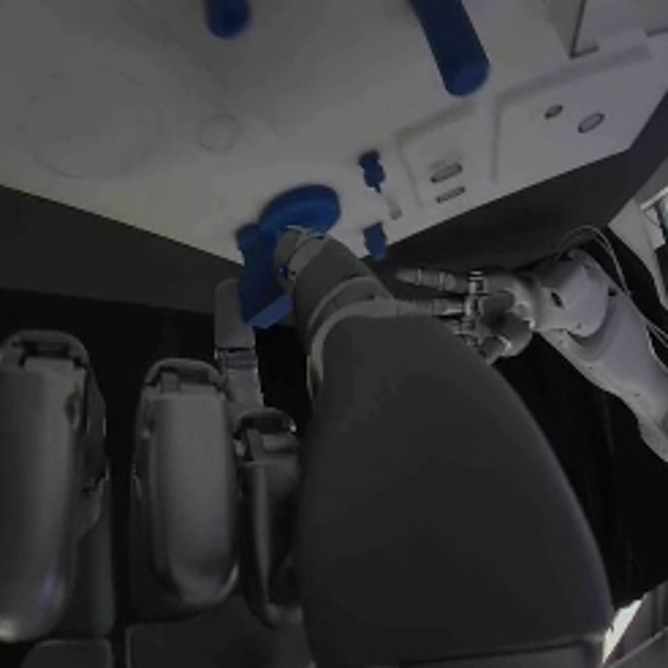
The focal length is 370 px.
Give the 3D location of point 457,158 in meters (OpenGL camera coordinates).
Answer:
(0.089, 0.101, -0.245)

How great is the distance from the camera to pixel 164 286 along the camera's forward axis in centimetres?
31.4

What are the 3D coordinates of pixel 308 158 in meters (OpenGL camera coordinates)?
(-0.015, 0.086, -0.213)

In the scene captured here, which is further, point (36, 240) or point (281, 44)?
point (36, 240)

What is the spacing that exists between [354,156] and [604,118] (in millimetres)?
198

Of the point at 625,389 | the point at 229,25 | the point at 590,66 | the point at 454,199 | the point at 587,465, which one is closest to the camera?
the point at 229,25

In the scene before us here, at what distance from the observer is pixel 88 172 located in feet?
0.500

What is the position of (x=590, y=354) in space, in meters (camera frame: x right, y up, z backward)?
(0.344, -0.017, -0.421)

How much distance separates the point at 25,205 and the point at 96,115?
2.83 inches

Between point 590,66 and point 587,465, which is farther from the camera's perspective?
point 587,465

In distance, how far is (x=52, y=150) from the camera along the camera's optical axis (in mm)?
129

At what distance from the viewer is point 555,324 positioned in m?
0.409

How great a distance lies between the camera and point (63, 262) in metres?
0.212

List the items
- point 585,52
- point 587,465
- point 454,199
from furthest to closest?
point 587,465 > point 454,199 > point 585,52

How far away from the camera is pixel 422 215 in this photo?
1.110 ft

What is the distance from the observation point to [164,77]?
126 mm

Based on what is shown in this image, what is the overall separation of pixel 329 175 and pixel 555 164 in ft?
0.707

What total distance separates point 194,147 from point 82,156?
0.056m

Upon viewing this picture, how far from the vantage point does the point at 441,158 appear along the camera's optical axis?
23.8 cm

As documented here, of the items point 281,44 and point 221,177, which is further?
point 221,177

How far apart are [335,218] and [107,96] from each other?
0.174m

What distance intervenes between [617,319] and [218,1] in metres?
0.528

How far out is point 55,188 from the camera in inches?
5.95
